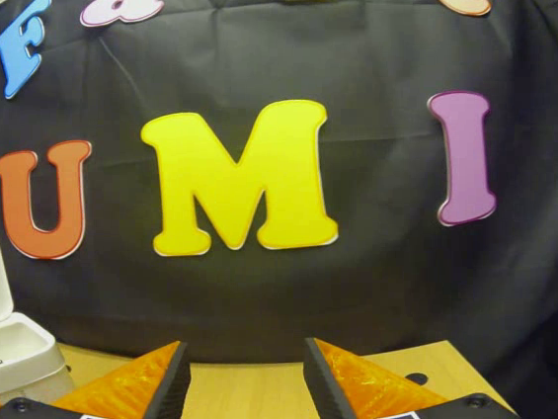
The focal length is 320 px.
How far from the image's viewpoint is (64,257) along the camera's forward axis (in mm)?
574

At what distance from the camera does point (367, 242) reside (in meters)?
0.585

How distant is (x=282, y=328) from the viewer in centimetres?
63.5

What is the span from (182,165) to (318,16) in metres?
0.477

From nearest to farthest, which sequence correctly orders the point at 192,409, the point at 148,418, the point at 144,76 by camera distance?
the point at 148,418
the point at 192,409
the point at 144,76

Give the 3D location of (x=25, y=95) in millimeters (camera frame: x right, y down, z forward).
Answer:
(-613, -320, 537)

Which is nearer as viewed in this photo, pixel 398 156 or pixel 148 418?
pixel 148 418

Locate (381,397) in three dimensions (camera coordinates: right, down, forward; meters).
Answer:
(0.038, 0.073, 0.087)

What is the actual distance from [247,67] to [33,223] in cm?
61.9

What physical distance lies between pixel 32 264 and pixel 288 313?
0.616 metres

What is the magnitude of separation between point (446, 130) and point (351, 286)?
406 millimetres

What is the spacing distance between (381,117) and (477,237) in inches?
14.28

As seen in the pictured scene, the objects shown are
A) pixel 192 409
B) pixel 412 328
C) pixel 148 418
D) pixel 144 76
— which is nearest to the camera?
pixel 148 418

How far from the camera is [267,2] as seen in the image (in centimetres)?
56.9

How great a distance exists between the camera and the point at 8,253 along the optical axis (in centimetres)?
56.6

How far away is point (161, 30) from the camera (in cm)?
56.0

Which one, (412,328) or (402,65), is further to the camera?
(412,328)

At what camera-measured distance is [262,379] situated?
0.619 meters

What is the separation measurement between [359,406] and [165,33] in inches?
29.67

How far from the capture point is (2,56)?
51.3 centimetres

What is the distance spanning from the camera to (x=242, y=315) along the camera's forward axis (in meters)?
0.618

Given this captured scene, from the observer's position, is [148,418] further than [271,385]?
No

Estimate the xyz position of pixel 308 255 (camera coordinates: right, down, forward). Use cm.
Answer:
(5.7, 9.8, 58.8)
